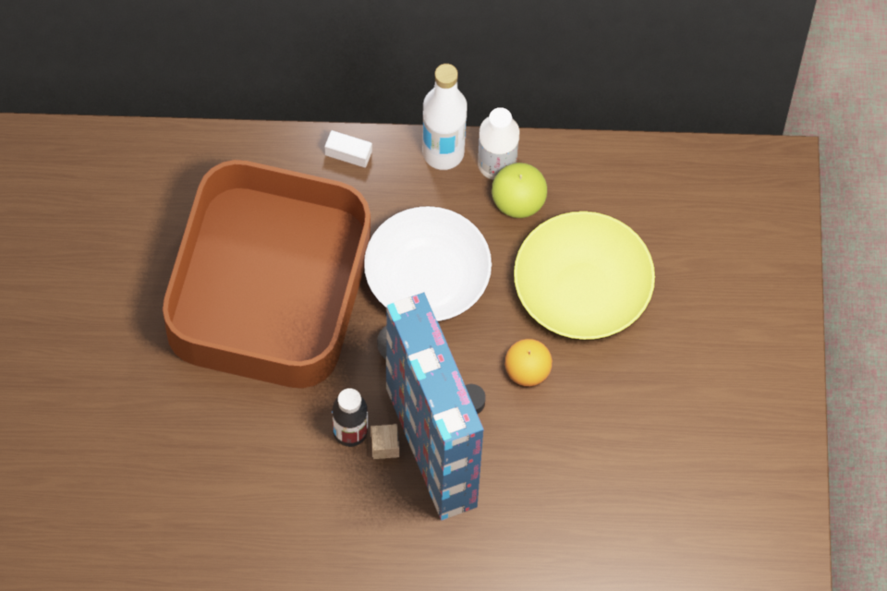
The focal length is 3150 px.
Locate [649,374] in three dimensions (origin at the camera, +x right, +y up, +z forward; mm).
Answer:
(285, -110, 4370)

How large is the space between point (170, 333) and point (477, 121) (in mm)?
920

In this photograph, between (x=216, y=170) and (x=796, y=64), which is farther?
(x=796, y=64)

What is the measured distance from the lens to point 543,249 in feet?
14.511

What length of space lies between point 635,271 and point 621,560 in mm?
421

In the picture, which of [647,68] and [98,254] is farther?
[647,68]

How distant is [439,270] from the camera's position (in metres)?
4.426

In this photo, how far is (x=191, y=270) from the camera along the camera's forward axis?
442.0cm

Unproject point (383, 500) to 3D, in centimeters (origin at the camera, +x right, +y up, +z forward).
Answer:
(-8.1, -27.9, 428.6)

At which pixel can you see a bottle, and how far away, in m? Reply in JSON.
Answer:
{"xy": [497, 143], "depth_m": 4.398}

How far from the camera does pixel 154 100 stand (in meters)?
5.022

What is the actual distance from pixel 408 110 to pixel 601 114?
1.013ft

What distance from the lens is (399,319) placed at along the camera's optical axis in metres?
4.089

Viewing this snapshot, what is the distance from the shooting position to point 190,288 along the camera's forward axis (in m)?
4.409

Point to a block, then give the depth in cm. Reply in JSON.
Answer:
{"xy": [348, 149], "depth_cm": 447.4}

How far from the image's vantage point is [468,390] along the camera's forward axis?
4333 mm

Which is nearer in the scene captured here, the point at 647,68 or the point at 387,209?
the point at 387,209

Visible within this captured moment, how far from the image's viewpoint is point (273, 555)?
13.943 ft

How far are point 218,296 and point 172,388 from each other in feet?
0.493
